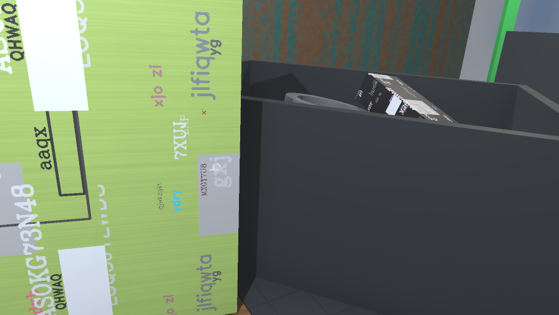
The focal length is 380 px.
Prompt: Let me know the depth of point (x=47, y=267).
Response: approximately 256mm

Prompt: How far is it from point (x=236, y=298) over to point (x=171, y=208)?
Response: approximately 98mm

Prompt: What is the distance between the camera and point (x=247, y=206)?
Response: approximately 339mm

